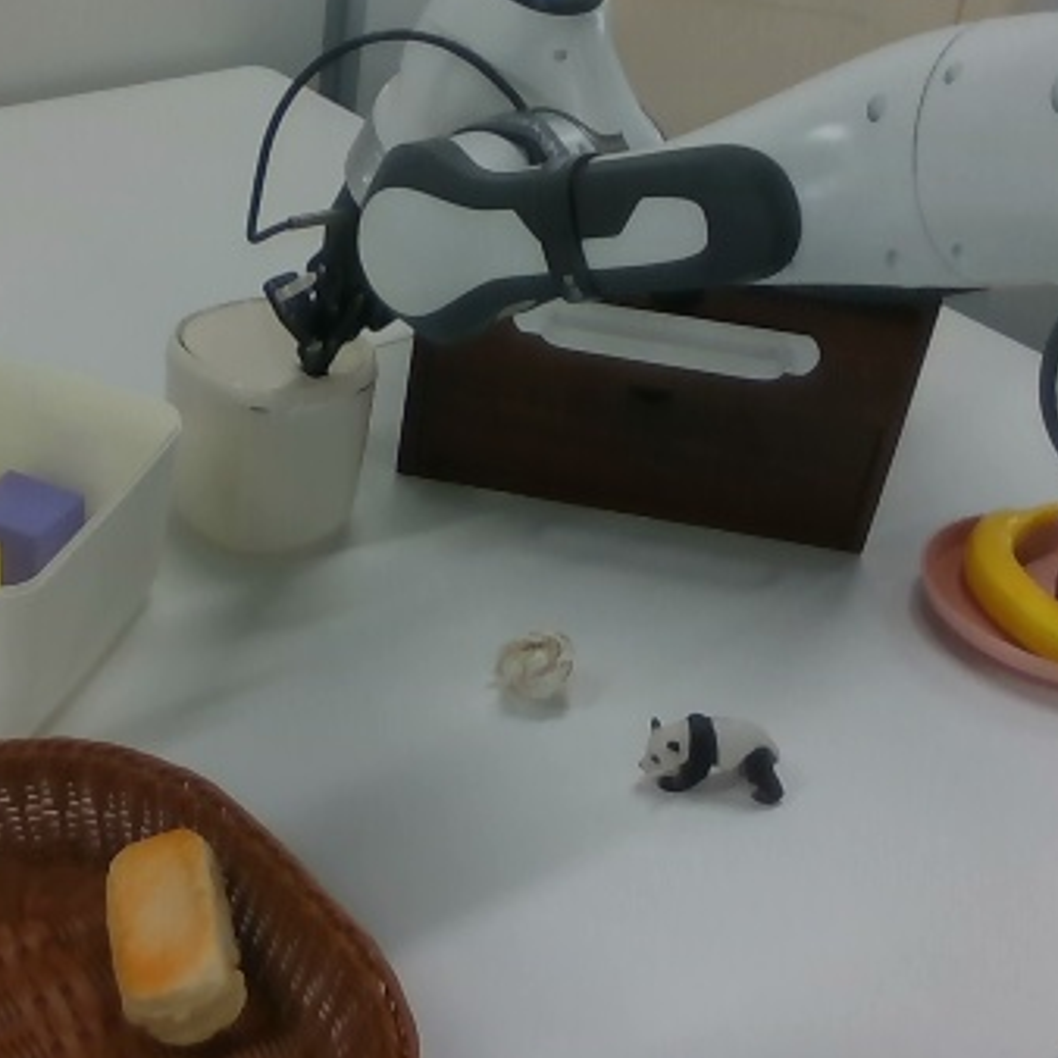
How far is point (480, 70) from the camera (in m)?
0.982
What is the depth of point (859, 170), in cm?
78.7
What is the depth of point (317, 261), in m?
1.160
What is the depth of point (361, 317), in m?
1.211
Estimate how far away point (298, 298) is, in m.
1.171
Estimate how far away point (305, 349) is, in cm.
124.5
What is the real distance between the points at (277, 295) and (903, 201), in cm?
46.9
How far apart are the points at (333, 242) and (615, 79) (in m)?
0.222
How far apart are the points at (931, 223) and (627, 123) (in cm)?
23.9
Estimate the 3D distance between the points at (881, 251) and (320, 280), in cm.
42.7
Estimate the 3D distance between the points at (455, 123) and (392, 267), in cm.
11.6
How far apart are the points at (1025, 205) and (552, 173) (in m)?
0.218
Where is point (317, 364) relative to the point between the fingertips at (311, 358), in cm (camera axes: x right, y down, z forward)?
0.4, 0.6, -1.6
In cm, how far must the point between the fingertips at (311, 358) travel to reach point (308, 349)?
2.7
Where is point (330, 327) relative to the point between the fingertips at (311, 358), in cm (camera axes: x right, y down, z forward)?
1.2, -1.4, -6.1
